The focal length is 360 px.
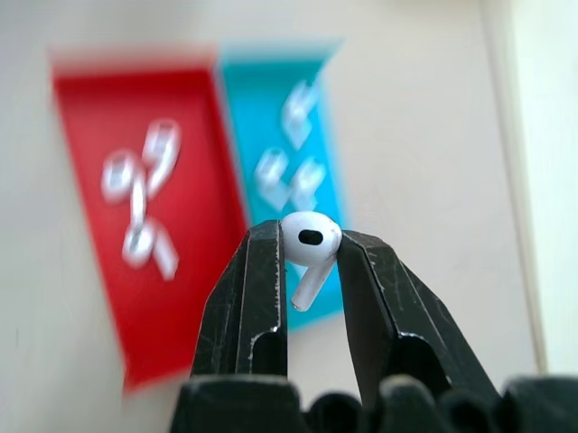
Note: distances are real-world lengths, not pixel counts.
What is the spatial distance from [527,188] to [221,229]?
10.65 inches

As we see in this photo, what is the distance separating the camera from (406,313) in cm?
6.4

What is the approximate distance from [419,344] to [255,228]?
46 millimetres

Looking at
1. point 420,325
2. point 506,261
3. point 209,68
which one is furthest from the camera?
point 506,261

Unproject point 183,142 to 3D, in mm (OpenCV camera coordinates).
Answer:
(-56, -40, 197)

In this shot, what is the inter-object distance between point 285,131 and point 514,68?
231 mm

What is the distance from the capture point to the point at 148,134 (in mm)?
190

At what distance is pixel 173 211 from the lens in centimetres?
19.4

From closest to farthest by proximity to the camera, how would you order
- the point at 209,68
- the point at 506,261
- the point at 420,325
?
the point at 420,325
the point at 209,68
the point at 506,261

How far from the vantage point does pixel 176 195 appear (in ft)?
0.640

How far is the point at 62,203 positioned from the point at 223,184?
0.082 metres

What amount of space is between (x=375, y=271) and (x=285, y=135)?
0.524 ft

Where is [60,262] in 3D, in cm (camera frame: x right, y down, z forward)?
(-11.2, 2.4, 17.6)

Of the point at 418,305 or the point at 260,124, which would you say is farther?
the point at 260,124

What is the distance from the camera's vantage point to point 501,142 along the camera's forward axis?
0.300 meters

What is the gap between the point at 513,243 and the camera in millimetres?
301

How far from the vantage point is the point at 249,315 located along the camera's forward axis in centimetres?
6.2

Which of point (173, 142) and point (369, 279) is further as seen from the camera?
point (173, 142)

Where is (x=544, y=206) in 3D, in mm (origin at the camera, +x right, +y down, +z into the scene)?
(230, -8, 317)

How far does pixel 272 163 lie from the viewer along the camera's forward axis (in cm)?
21.6

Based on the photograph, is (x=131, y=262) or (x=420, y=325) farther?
(x=131, y=262)

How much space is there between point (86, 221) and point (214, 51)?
0.118 m

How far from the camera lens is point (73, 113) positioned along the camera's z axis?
0.178 meters
